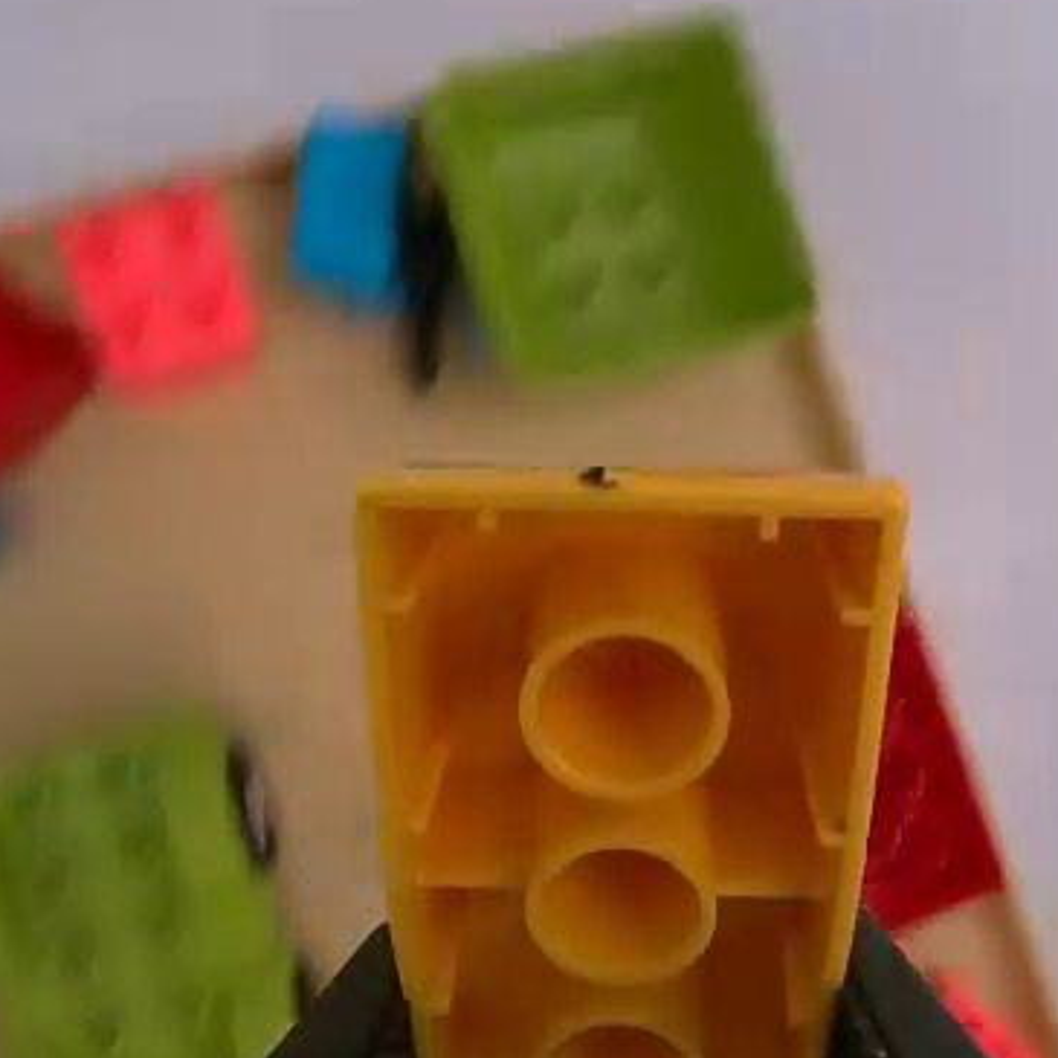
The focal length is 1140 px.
Query: Set the gripper width for the bright red brick at <160, 285>: how wide is it?
(a) 3.4 cm
(b) 6.3 cm
Result: (a)
Query: Say which is more distant from the camera: the small blue block at <349, 207> or the yellow-orange brick at <636, 1024>.
(a) the yellow-orange brick
(b) the small blue block
Result: (b)
Query: What's the z-distance of the bright red brick at <160, 285> from the camera?
(a) 48.5 cm
(b) 22.6 cm
Result: (b)
